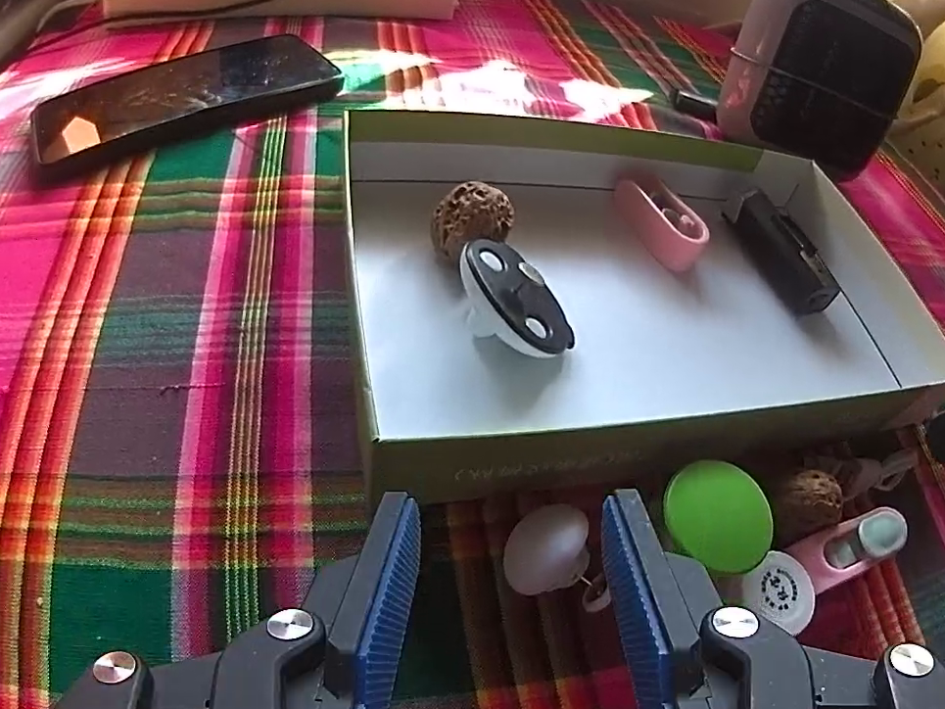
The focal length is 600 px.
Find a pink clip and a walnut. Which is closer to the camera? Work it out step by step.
Pink clip: pixel (663, 220), depth: about 24.0 cm
Walnut: pixel (472, 212), depth: about 19.9 cm
Depths: 19.9 < 24.0
Closer: walnut
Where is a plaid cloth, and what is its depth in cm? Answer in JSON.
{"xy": [75, 433], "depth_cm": 14.6}
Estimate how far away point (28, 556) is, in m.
0.120
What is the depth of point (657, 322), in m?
0.225
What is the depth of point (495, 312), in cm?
17.8
